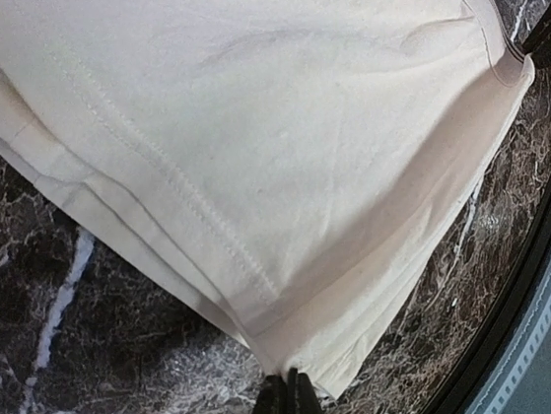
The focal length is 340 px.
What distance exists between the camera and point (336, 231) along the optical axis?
0.131m

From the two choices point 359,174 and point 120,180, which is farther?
point 359,174

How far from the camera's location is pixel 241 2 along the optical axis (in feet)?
0.363

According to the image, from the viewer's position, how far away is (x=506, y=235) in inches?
7.51

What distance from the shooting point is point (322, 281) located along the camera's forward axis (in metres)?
0.128

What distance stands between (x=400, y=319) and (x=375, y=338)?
18mm

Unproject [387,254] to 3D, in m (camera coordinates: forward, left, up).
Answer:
(0.136, -0.047, -0.020)

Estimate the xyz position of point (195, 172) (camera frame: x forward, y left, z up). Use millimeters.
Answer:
(111, 27, 11)

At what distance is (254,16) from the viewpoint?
0.113 metres

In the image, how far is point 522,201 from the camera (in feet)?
0.649

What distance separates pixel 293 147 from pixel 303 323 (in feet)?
0.217

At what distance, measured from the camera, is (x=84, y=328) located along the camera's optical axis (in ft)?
0.339

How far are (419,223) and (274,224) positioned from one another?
0.067 meters

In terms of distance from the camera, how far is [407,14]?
0.141 meters

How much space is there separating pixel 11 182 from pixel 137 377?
0.085 metres

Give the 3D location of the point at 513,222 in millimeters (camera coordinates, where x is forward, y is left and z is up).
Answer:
(194, -164, -10)

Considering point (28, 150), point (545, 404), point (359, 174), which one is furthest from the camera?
point (545, 404)

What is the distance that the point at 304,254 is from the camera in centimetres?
12.6

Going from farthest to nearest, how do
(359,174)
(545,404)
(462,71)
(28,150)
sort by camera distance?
(545,404) → (462,71) → (359,174) → (28,150)

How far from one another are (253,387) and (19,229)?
0.364 feet

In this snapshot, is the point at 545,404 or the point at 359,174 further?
the point at 545,404

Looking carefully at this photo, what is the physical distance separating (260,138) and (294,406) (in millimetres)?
86

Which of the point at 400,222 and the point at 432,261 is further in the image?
the point at 432,261
